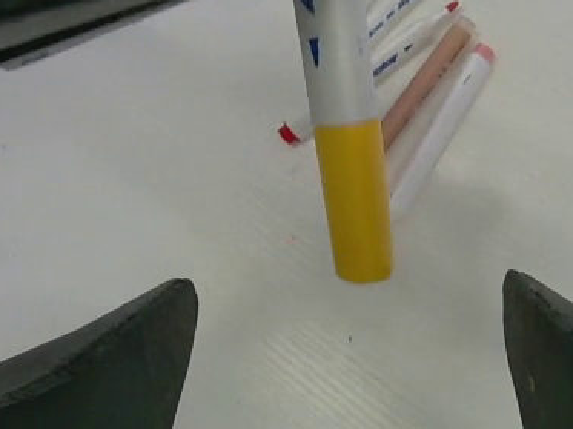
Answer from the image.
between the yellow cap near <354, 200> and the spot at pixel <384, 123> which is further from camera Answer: The spot at pixel <384, 123>.
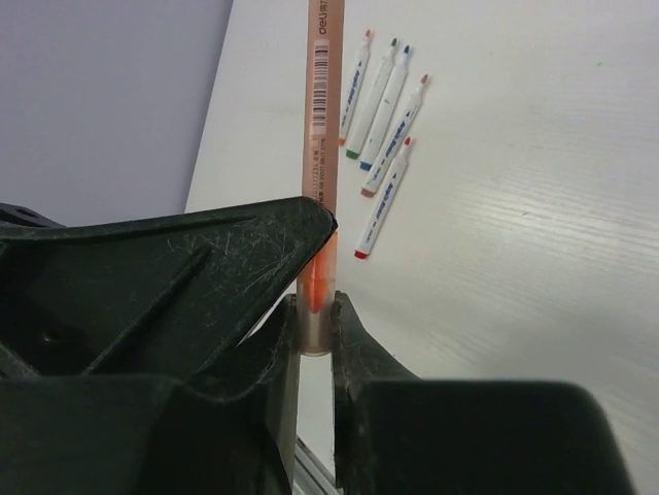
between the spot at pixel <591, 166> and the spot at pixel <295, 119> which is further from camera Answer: The spot at pixel <295, 119>.
